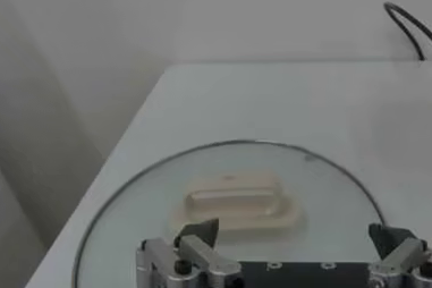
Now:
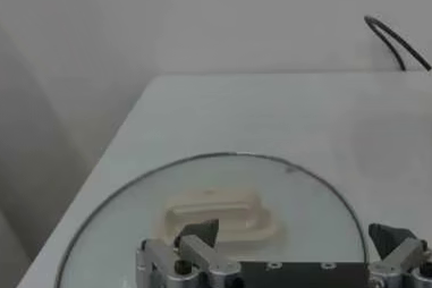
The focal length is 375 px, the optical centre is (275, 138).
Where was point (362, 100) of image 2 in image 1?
[380, 89]
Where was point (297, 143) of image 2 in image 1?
[315, 132]
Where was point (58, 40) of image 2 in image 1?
[74, 28]
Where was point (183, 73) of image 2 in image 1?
[198, 61]
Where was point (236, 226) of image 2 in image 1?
[256, 212]
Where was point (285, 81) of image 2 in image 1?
[301, 70]
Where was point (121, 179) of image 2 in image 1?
[138, 166]
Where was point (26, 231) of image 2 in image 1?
[42, 220]
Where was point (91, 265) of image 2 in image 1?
[109, 251]
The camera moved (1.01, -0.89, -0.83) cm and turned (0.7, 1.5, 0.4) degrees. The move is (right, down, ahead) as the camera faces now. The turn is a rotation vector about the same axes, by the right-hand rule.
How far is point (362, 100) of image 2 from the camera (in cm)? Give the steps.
Same point in image 1: (380, 89)
Lens distortion: small
With the camera's turn undone = (380, 89) rotated by (-0.7, -1.5, -0.4) degrees = (369, 93)
Shift in x = 369 - 362 = 7 px, too small to triangulate
Estimated depth ≈ 58.8 cm
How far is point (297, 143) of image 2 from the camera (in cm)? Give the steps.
Same point in image 1: (315, 132)
Lens distortion: small
With the camera's turn undone = (315, 132) rotated by (-0.7, -1.5, -0.4) degrees = (305, 136)
Shift in x = 305 - 297 = 8 px, too small to triangulate
Estimated depth ≈ 49.4 cm
